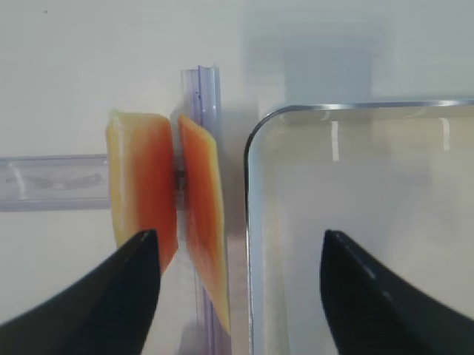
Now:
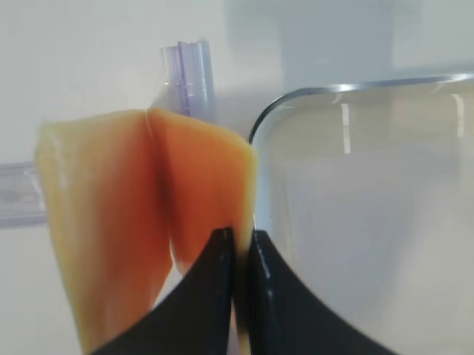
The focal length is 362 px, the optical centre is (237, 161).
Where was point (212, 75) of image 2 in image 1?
[222, 92]
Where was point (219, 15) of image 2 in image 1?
[230, 44]
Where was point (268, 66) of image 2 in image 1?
[269, 87]
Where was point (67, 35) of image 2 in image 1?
[105, 55]
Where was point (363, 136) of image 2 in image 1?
[346, 148]
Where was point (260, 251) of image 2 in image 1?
on the gripper
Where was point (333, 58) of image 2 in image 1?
[322, 83]
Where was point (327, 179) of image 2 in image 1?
[316, 184]
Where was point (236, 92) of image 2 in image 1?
[242, 107]
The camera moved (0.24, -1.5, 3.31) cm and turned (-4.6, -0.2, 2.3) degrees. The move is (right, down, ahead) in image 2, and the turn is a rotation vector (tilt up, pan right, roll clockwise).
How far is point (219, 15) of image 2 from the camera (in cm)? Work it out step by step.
Match in image 1: (230, 44)
Lens distortion: small
Corrected for the turn = (230, 44) rotated by (4.6, 0.2, -2.3) degrees = (226, 11)
Parallax in x = 226 - 219 = 7 px, too small to triangulate
Depth ≈ 16.9 cm
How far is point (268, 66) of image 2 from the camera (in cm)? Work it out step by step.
Match in image 1: (269, 87)
Lens distortion: small
Corrected for the turn = (269, 87) rotated by (4.6, 0.2, -2.3) degrees = (267, 55)
Parallax in y = 55 - 66 = -11 px
Pixels from centre = 55 - 161 = -106 px
Depth = (focal length · move down - pixels from centre · move ahead) / parallax = (362 · (-1.5) - (-106) · 3.31) / (-11) = (-543 - (-350.86)) / (-11) = -192.14 / (-11) = 17.5 cm
